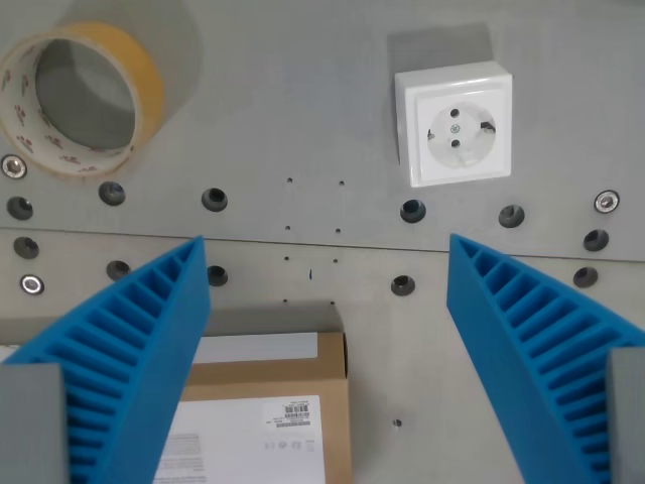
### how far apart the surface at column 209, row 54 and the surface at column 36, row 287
It's about 22.0cm.

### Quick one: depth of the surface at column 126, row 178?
Depth: 42.1cm.

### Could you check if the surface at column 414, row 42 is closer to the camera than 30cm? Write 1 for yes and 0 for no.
0

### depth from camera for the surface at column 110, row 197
It's roughly 43.0cm from the lens.

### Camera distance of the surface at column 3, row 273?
Roughly 45.3cm.

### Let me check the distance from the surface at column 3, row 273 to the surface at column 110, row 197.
approx 10.5cm

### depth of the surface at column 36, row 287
45.8cm, roughly.

